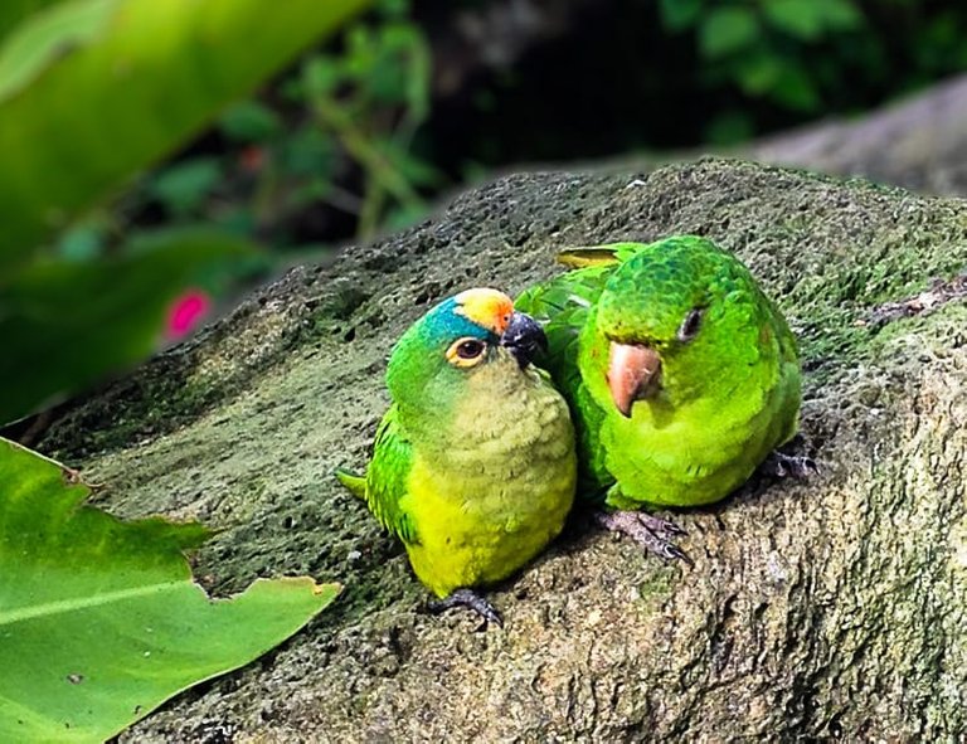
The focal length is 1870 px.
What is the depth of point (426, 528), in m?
0.775
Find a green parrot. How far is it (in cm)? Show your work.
Location: (470, 450)
Opposite edges: (465, 606), (475, 288)
Size in pixels = √((475 − 465)² + (606 − 288)²) = 318 px
True size ≈ 13.0 cm
Depth = focal length × true size / size in pixels = 1870 × 13.0 / 318 = 76.4 cm
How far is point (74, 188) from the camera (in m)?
0.388
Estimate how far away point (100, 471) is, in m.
0.921
